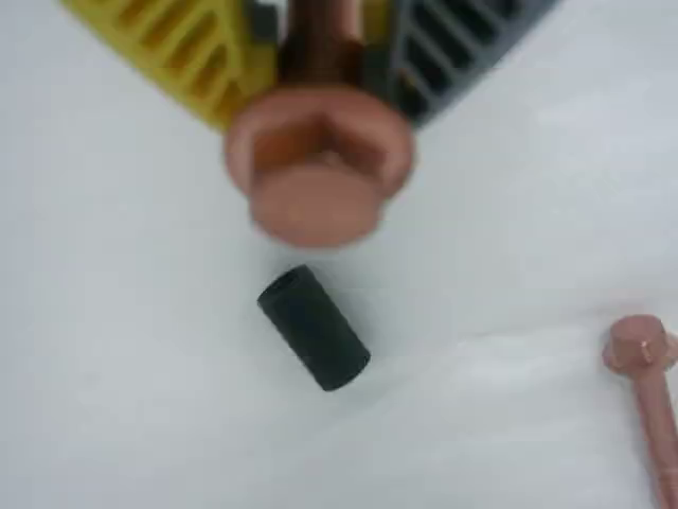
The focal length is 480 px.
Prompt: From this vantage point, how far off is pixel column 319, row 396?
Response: approximately 10.8 inches

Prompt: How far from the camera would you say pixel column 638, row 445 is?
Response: approximately 9.3 inches

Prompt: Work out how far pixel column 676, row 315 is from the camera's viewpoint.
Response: approximately 10.3 inches

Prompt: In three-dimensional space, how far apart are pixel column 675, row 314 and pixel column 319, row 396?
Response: approximately 8.0 inches

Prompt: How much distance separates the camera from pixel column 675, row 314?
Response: approximately 10.4 inches

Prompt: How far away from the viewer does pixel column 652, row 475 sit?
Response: approximately 9.1 inches

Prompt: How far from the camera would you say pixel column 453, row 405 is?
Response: approximately 10.2 inches

